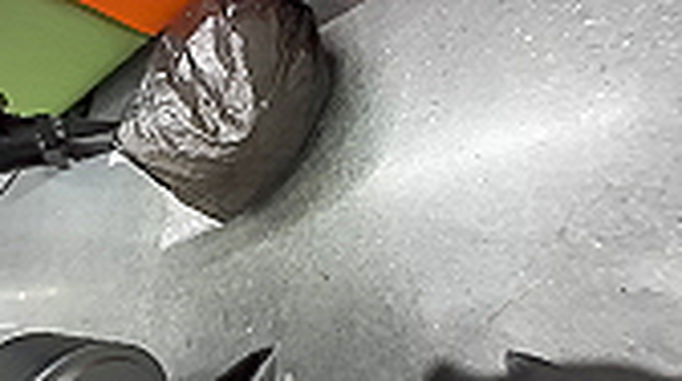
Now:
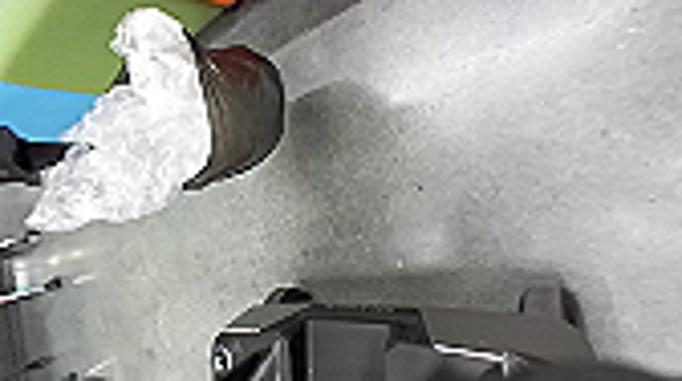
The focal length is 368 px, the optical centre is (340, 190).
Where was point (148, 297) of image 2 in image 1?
hidden
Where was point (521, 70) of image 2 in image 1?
[459, 135]
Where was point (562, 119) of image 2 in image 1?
[507, 205]
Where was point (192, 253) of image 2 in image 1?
[81, 317]
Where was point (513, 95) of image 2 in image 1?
[447, 166]
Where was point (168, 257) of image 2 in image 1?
[58, 317]
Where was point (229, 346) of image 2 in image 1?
out of view
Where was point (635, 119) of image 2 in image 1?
[607, 217]
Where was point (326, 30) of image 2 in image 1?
hidden
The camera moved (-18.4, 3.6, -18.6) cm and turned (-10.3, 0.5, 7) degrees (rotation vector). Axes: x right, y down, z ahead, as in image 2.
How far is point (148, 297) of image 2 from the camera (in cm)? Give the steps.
Same point in image 1: hidden, so can't triangulate
Estimated depth ≈ 142.0 cm
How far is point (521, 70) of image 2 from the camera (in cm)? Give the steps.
Same point in image 1: (459, 135)
Lens distortion: small
With the camera's turn undone = (459, 135) rotated by (10.3, -0.5, -7) degrees = (449, 50)
Shift in x = 449 − 521 = -72 px
Pixels from centre = 449 − 340 = 109 px
Depth = (focal length × move right − pixels from centre × move ahead) ÷ shift = (368 × (-18.4) − 109 × (-18.6)) ÷ (-72) = (-6771.2 − (-2027.4)) ÷ (-72) = -4743.8 ÷ (-72) = 65.9 cm
